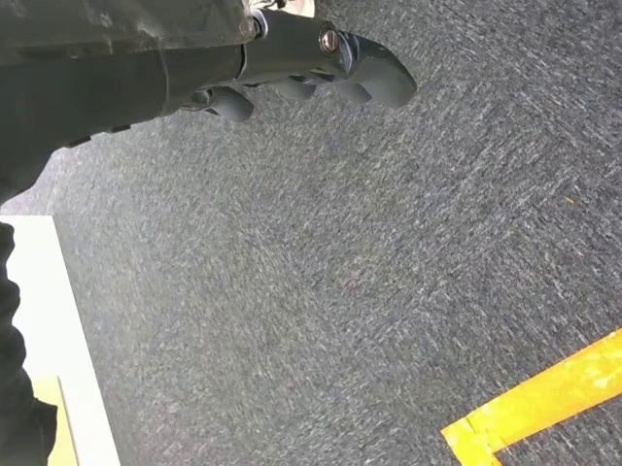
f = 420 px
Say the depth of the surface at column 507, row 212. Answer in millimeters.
555mm
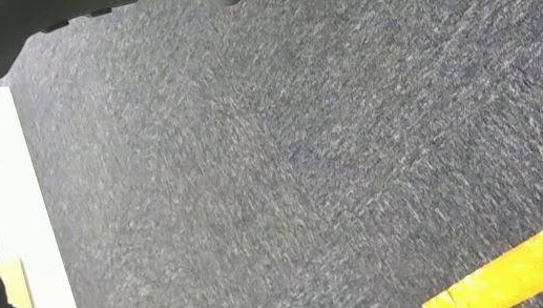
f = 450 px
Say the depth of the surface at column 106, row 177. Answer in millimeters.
1347mm
